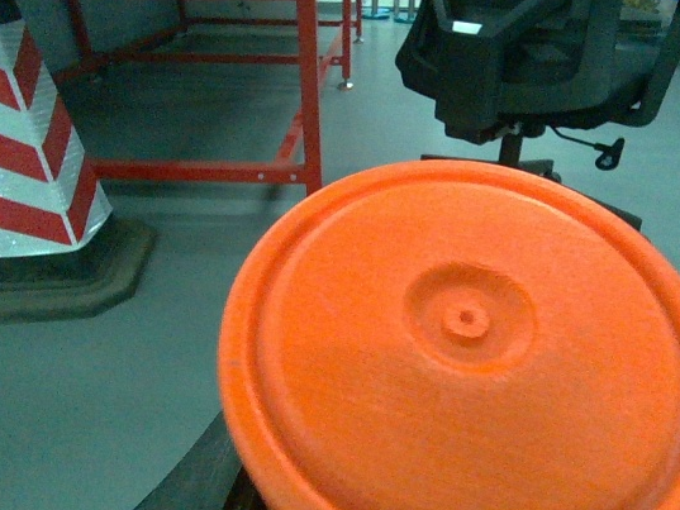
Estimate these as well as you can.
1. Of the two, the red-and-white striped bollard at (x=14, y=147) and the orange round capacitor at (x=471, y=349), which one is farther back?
The red-and-white striped bollard.
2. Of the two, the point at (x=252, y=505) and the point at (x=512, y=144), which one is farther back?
The point at (x=512, y=144).
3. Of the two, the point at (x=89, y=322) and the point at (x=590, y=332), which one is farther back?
The point at (x=89, y=322).
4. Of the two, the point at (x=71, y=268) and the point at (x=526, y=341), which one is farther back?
The point at (x=71, y=268).
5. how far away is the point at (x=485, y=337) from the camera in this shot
Approximately 6.3 centimetres.
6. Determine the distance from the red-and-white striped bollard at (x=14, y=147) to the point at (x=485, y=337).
Approximately 107.3 centimetres.
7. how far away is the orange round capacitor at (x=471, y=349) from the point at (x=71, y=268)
Approximately 111.5 centimetres.
